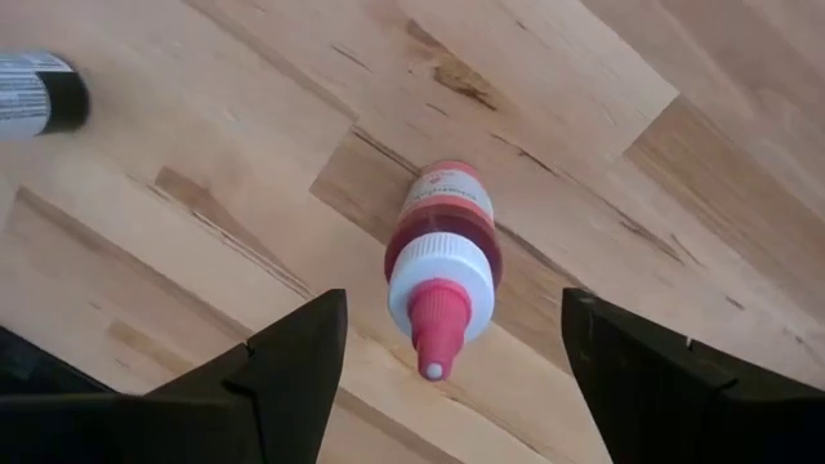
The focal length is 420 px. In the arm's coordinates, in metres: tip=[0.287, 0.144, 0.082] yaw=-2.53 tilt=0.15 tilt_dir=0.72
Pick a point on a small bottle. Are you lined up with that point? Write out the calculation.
Small bottle: at (442, 258)
Spot straight below the gripper: (458, 304)
Gap right in the picture ≈ -0.004 m
Gap up in the picture ≈ 0.013 m
Picture right, in the arm's axes = (cos(yaw), sin(yaw)) = (cos(-2.53), sin(-2.53)) = (-0.819, -0.574)
Picture up, in the arm's axes = (-sin(yaw), cos(yaw)) = (0.574, -0.819)
Move = gap right · picture right + gap up · picture up = -0.004 · (-0.819, -0.574) + 0.013 · (0.574, -0.819) = (0.011, -0.008) m
New position = tip + move = (0.287, 0.144) + (0.011, -0.008) = (0.298, 0.136) m
Distance to move = √(0.011² + (-0.008)²) = 0.014 m
Lined up (within 0.02 m)? 0.014 < 0.02, so yes
